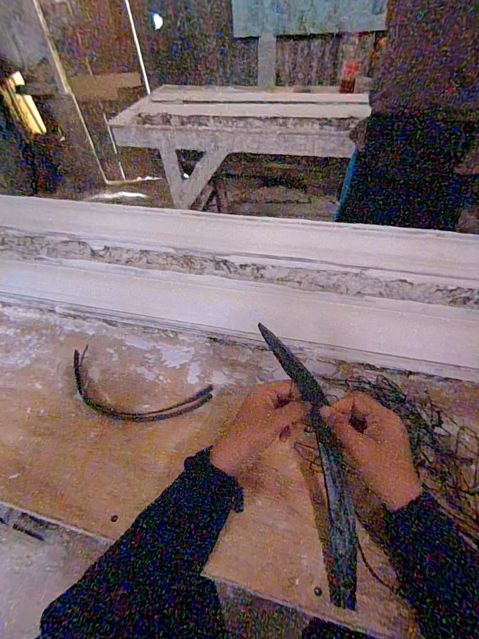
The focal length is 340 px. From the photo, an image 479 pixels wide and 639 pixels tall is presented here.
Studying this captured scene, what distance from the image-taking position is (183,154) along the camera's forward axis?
1.471m

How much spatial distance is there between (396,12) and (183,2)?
173.2 centimetres

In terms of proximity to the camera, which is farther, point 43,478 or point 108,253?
point 108,253

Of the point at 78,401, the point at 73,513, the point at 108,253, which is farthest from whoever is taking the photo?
the point at 108,253

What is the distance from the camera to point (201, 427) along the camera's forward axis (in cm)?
46.4

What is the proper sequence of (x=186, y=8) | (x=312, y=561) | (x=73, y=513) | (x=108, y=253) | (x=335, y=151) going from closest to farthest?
(x=312, y=561) → (x=73, y=513) → (x=108, y=253) → (x=335, y=151) → (x=186, y=8)

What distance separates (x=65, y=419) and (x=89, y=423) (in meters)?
0.036

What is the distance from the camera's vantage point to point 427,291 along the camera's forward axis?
0.582m

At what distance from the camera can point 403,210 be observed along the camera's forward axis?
3.518 feet

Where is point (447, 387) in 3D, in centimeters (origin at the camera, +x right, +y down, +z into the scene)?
(29.4, 9.7, 48.1)

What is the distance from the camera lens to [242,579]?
0.355 m

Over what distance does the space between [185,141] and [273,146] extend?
37.5cm

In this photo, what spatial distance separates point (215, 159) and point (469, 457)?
1414 millimetres

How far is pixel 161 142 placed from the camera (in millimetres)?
1453

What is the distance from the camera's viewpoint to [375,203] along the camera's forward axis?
1.102 m

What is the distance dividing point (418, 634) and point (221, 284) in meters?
0.504

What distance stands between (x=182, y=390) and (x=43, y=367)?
0.777 ft

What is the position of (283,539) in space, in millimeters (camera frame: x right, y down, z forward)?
(48, 240, 371)

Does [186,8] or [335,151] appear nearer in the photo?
[335,151]

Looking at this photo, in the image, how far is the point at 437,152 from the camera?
0.968 metres

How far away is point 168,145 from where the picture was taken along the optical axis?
1.447 metres

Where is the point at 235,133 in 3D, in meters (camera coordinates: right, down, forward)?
(-0.015, -0.756, 1.383)
